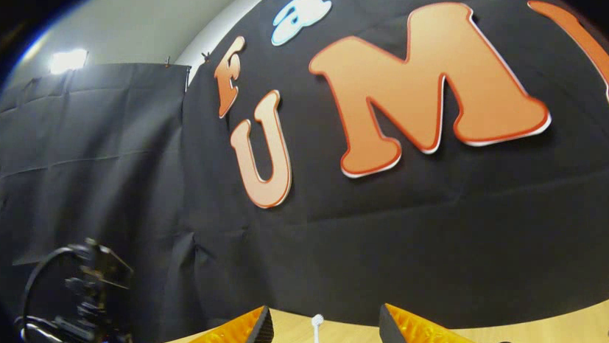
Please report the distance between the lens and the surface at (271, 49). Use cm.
58.0 centimetres
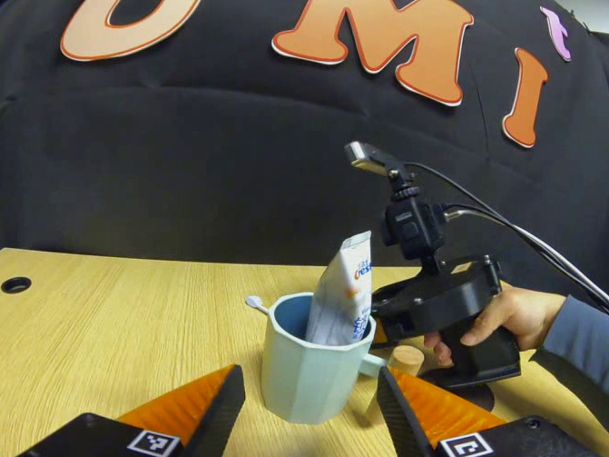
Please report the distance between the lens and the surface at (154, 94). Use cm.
35.7 centimetres
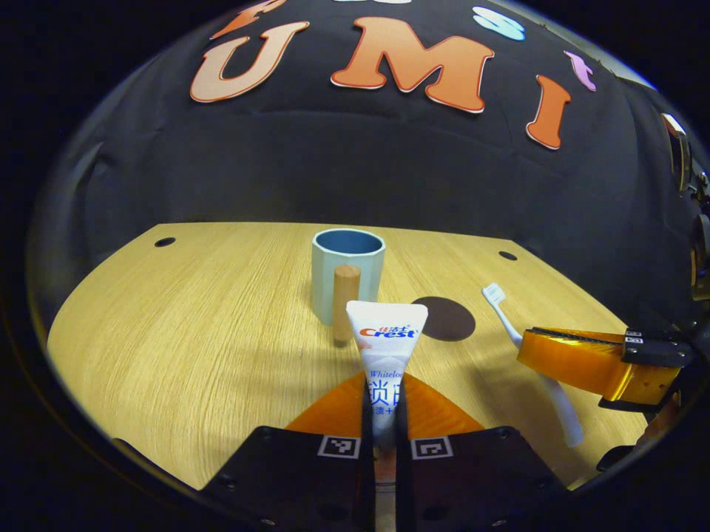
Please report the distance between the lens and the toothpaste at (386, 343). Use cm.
12.1 centimetres
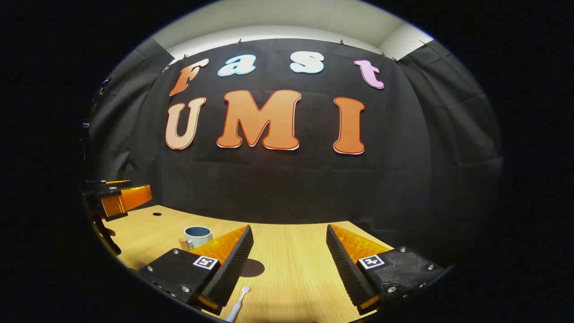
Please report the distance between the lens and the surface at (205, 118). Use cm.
56.2 centimetres
